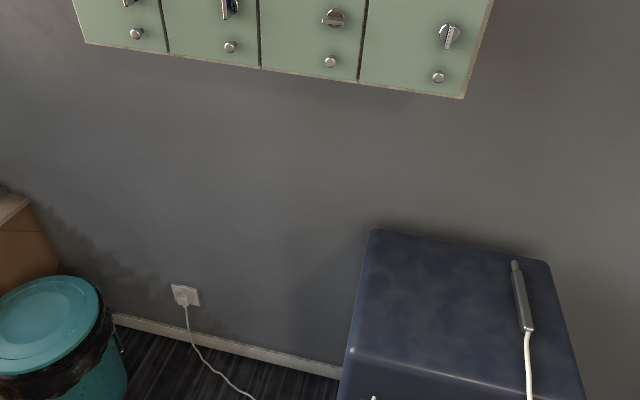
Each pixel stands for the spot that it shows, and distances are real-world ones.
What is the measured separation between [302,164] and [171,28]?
0.37 metres

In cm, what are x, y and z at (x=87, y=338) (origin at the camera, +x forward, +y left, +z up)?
(98.2, 57.2, -34.1)

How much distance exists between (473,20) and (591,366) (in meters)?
1.00

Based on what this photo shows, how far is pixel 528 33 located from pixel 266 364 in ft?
4.01

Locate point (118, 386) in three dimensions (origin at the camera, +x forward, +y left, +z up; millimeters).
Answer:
(1207, 610, -565)

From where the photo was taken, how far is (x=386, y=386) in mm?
640

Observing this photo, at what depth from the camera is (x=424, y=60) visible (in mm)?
474

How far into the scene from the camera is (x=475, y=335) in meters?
0.64

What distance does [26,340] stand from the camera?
943 millimetres

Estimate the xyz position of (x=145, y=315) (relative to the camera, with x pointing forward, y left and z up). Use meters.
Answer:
(1.376, 0.602, -0.399)

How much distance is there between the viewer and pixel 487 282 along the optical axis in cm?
72.8

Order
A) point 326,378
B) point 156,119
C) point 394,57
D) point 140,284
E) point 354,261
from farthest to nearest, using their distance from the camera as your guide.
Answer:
point 326,378 → point 140,284 → point 354,261 → point 156,119 → point 394,57

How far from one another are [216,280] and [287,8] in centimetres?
85.8

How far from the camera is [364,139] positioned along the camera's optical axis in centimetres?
75.1

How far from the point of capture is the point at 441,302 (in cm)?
68.8

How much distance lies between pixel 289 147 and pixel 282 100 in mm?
101

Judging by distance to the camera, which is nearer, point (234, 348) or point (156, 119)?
point (156, 119)

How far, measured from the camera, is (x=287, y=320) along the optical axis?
1.20 metres

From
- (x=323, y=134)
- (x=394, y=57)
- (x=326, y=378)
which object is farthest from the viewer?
(x=326, y=378)

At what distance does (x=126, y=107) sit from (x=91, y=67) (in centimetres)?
9.4

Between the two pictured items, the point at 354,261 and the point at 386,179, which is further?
the point at 354,261

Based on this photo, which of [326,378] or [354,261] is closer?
[354,261]

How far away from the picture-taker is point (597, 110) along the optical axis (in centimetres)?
62.6
